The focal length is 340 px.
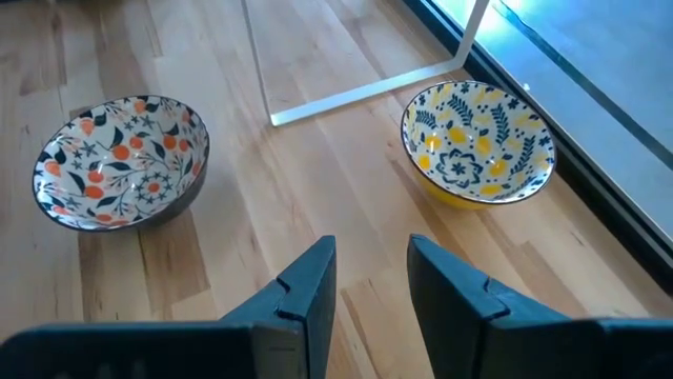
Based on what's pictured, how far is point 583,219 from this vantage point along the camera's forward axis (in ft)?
0.962

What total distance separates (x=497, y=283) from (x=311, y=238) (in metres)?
0.215

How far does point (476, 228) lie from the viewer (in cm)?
28.6

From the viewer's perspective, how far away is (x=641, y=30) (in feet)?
5.946

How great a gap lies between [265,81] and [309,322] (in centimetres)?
34.5

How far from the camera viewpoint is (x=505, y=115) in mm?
295

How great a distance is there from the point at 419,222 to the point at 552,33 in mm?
2014

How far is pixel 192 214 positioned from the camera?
285 mm

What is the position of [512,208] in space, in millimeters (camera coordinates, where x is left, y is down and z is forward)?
(-148, 16, 297)

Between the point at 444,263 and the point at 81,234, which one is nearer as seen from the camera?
the point at 444,263

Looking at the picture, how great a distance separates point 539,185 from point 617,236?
0.107 m

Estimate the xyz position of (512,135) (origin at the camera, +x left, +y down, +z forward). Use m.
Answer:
(-0.146, -0.047, 0.294)

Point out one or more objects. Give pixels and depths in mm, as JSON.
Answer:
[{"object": "red-patterned bowl", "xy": [120, 158], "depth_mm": 289}]

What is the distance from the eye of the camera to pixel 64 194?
0.808ft

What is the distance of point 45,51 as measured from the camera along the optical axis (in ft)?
1.245

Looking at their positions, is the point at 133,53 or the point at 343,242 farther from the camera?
the point at 133,53

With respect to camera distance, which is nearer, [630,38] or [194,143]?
[194,143]

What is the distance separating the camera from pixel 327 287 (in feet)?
0.264
